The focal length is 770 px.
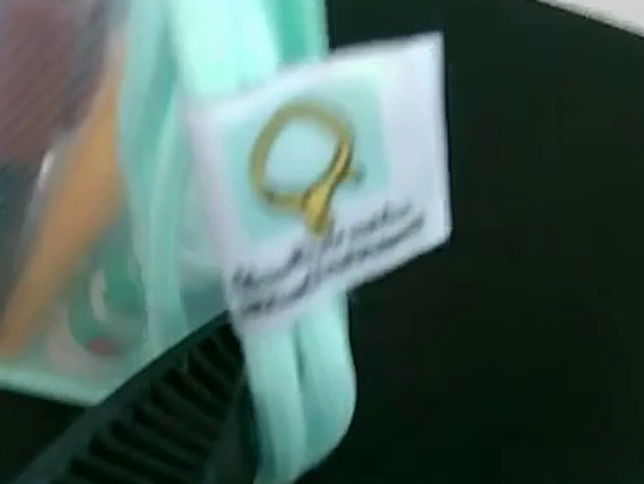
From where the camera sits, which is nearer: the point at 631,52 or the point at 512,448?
the point at 512,448

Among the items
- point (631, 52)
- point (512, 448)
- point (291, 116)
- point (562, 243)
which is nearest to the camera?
point (291, 116)

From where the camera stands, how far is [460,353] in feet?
0.735

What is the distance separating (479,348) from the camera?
0.226m

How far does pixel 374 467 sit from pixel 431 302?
0.192 ft

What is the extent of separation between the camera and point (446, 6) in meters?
0.355

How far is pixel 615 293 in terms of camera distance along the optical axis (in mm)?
244

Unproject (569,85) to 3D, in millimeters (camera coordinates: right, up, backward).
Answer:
(104, 66, -321)

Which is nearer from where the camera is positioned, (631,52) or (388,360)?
(388,360)

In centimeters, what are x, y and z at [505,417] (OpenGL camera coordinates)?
(4.9, -4.7, -20.9)

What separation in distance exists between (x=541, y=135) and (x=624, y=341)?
0.100 meters

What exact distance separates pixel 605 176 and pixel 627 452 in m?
0.114

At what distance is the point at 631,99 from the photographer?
1.027 ft

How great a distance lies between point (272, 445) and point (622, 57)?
27.2 centimetres

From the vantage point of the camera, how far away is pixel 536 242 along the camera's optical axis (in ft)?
0.852

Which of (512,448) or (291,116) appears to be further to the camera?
(512,448)

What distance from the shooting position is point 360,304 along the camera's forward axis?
23.6 cm

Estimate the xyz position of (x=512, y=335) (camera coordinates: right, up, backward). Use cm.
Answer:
(5.7, -2.8, -23.0)

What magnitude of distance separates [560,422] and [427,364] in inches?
1.52

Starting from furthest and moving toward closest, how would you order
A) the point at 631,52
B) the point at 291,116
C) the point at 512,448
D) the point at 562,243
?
the point at 631,52 > the point at 562,243 > the point at 512,448 > the point at 291,116

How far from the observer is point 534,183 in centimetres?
28.0

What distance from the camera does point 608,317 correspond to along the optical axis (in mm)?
237
